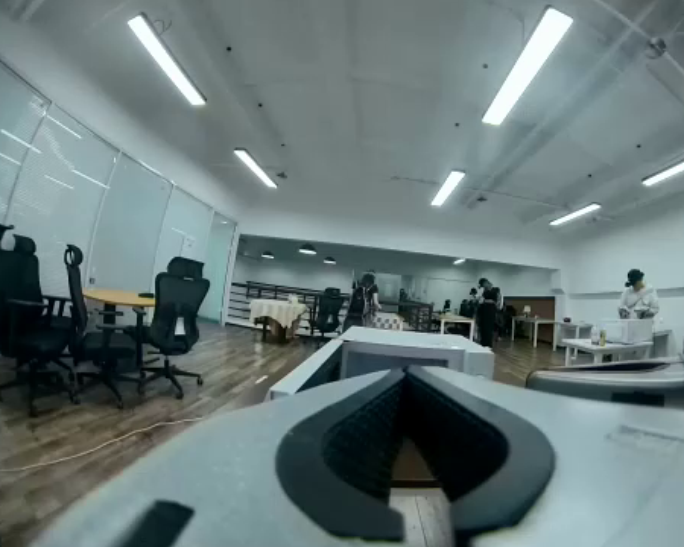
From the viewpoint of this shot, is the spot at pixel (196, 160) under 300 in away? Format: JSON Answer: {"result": true}
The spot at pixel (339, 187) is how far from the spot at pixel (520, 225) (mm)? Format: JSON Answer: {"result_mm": 4755}
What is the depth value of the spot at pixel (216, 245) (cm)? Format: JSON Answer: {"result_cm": 473.2}
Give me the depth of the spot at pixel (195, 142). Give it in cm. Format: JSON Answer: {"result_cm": 352.5}
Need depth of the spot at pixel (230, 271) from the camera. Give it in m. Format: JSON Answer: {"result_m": 5.172}
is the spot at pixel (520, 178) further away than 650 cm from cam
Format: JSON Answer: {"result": false}
